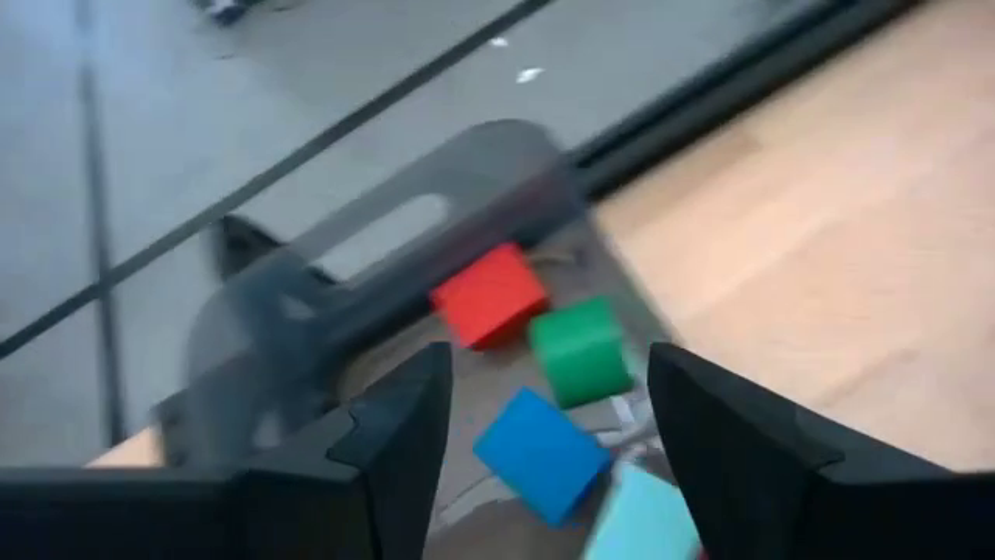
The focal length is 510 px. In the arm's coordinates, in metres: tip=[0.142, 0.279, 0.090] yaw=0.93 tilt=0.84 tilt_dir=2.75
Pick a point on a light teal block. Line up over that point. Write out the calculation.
Light teal block: pixel (644, 531)
Spot straight below the gripper: (588, 428)
Offset right in the picture ≈ 0.015 m
Offset up in the picture ≈ -0.031 m
Picture right, in the arm's axes = (cos(yaw), sin(yaw)) = (cos(0.93), sin(0.93)) = (0.598, 0.802)
Picture up, in the arm's axes = (-sin(yaw), cos(yaw)) = (-0.802, 0.598)
Move = offset right × picture right + offset up × picture up = 0.015 × (0.598, 0.802) + (-0.031) × (-0.802, 0.598) = (0.034, -0.007) m
Goal = tip + move = (0.142, 0.279) + (0.034, -0.007) = (0.176, 0.272) m
Length of the move = √(0.034² + (-0.007)²) = 0.035 m
Lined up to begin with (within 0.02 m)? 0.035 ≥ 0.02, so no
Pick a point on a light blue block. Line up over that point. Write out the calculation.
Light blue block: pixel (544, 456)
Spot straight below the gripper: (588, 428)
Offset right in the picture ≈ -0.015 m
Offset up in the picture ≈ -0.008 m
Picture right, in the arm's axes = (cos(yaw), sin(yaw)) = (cos(0.93), sin(0.93)) = (0.598, 0.802)
Picture up, in the arm's axes = (-sin(yaw), cos(yaw)) = (-0.802, 0.598)
Move = offset right × picture right + offset up × picture up = -0.015 × (0.598, 0.802) + (-0.008) × (-0.802, 0.598) = (-0.003, -0.017) m
Goal = tip + move = (0.142, 0.279) + (-0.003, -0.017) = (0.139, 0.262) m
Length of the move = √((-0.003)² + (-0.017)²) = 0.017 m
Lined up to begin with (within 0.02 m)? 0.017 < 0.02, so yes
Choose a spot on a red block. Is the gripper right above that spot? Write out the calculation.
Red block: pixel (488, 301)
Spot straight below the gripper: (588, 428)
Offset right in the picture ≈ -0.036 m
Offset up in the picture ≈ 0.052 m
Picture right, in the arm's axes = (cos(yaw), sin(yaw)) = (cos(0.93), sin(0.93)) = (0.598, 0.802)
Picture up, in the arm's axes = (-sin(yaw), cos(yaw)) = (-0.802, 0.598)
Move = offset right × picture right + offset up × picture up = -0.036 × (0.598, 0.802) + 0.052 × (-0.802, 0.598) = (-0.063, 0.002) m
Goal = tip + move = (0.142, 0.279) + (-0.063, 0.002) = (0.079, 0.281) m
Length of the move = √((-0.063)² + 0.002²) = 0.063 m
Lined up (within 0.02 m)? 0.063 ≥ 0.02, so no
